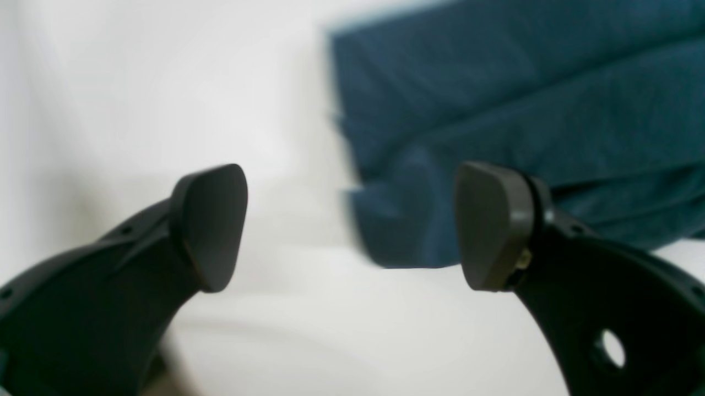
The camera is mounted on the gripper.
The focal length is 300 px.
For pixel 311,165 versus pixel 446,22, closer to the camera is pixel 446,22.
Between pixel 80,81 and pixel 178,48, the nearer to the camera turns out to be pixel 178,48.
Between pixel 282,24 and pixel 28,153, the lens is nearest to pixel 282,24.
